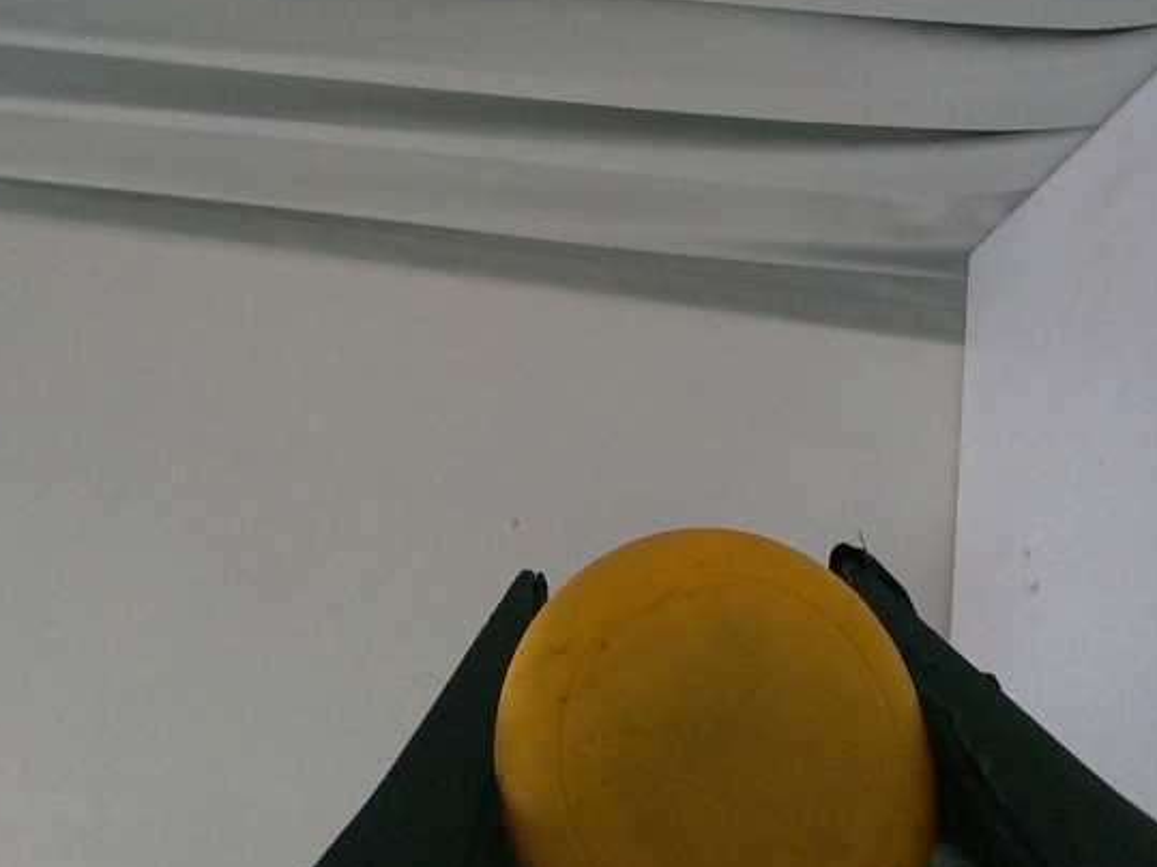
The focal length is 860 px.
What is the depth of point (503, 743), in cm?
6.8
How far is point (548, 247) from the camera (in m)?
0.909
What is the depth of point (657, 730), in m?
0.068
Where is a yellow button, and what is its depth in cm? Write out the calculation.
Position in the image: (709, 722)
Edges: (499, 712), (917, 712)
Size in the image = 917 − 499 = 418 px
True size ≈ 3.5 cm
Distance = focal length × true size / size in the image = 860 × 3.5 / 418 = 7.2 cm
